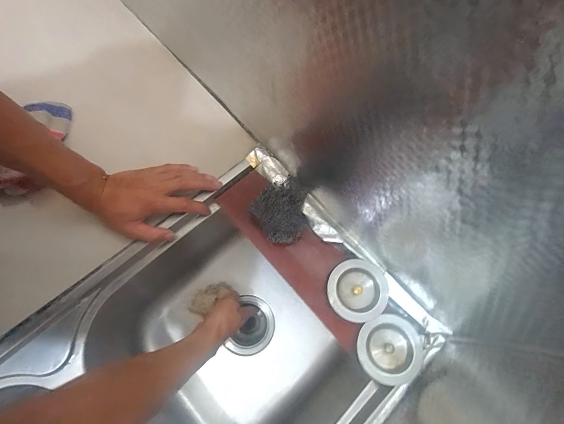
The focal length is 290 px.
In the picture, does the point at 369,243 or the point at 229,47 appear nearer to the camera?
the point at 229,47

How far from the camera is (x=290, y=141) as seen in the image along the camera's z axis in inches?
18.00

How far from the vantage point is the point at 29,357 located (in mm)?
377

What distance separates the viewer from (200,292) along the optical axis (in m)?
0.522

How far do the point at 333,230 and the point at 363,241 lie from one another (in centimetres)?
4.8

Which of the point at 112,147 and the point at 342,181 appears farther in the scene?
the point at 112,147

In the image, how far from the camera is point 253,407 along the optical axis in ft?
1.772

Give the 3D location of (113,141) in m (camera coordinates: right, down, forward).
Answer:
(-0.350, -0.146, 0.596)

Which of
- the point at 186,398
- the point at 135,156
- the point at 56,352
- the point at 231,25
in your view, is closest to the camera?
the point at 231,25

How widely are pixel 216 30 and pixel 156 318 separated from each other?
466 mm

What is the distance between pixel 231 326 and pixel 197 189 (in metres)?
0.253

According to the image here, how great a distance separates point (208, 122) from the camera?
0.532 metres

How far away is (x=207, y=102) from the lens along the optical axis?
0.527 metres

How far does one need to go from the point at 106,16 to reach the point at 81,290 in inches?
23.91

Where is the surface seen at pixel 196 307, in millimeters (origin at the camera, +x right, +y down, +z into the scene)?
(-154, 173, 520)

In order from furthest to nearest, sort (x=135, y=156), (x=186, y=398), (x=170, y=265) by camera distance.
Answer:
1. (x=170, y=265)
2. (x=135, y=156)
3. (x=186, y=398)

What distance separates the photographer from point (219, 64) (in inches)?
15.57

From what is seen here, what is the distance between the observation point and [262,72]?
0.324 meters

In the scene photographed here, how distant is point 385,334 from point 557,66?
37.4 centimetres

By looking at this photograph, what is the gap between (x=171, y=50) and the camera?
0.545 metres

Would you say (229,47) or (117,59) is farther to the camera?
(117,59)

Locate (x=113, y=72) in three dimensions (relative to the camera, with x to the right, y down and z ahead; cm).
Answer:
(-35.2, -29.1, 59.8)

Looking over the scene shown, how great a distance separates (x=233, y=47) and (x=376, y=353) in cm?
43.9
